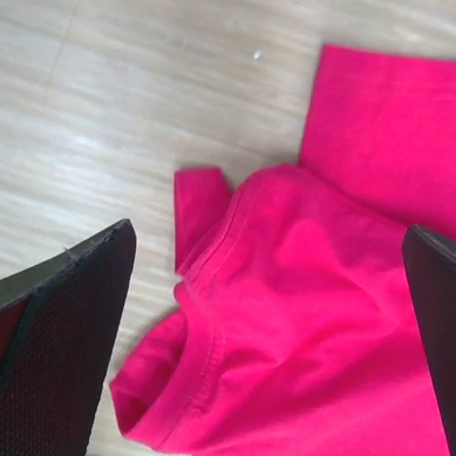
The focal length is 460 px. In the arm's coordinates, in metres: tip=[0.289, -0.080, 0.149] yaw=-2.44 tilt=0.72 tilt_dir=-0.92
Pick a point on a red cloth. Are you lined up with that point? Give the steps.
Red cloth: at (288, 351)
Where the gripper would land if it went straight down: (266, 175)
Error right in the image: about 0.012 m
Error up in the image: about -0.108 m
Image right, in the arm's axes = (cos(yaw), sin(yaw)) = (cos(-2.44), sin(-2.44)) = (-0.764, -0.645)
Image up, in the arm's axes = (-sin(yaw), cos(yaw)) = (0.645, -0.764)
Move = error right * image right + error up * image up = 0.012 * (-0.764, -0.645) + (-0.108) * (0.645, -0.764) = (-0.079, 0.075) m
New position = tip + move = (0.289, -0.080) + (-0.079, 0.075) = (0.210, -0.005) m
Distance to move = sqrt((-0.079)^2 + 0.075^2) = 0.109 m
Lined up (within 0.02 m)? 0.109 >= 0.02, so no
